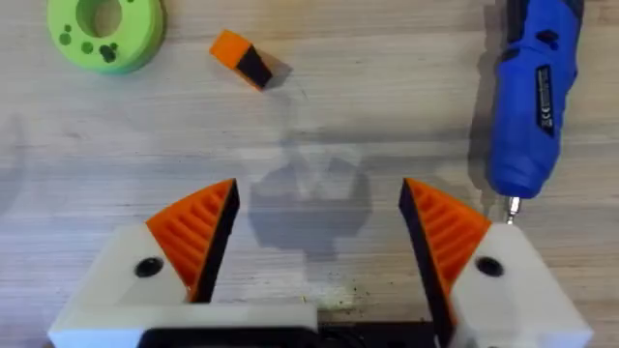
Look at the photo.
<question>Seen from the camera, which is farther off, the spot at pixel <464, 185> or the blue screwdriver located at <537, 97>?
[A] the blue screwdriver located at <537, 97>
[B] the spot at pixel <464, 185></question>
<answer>B</answer>
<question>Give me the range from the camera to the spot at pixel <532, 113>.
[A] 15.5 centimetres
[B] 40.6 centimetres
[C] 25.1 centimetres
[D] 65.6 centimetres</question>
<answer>C</answer>
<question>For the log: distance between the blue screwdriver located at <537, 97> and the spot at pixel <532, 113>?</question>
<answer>1.2 centimetres</answer>
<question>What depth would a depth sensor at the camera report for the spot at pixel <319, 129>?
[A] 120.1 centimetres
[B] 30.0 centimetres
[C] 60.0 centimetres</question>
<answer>B</answer>
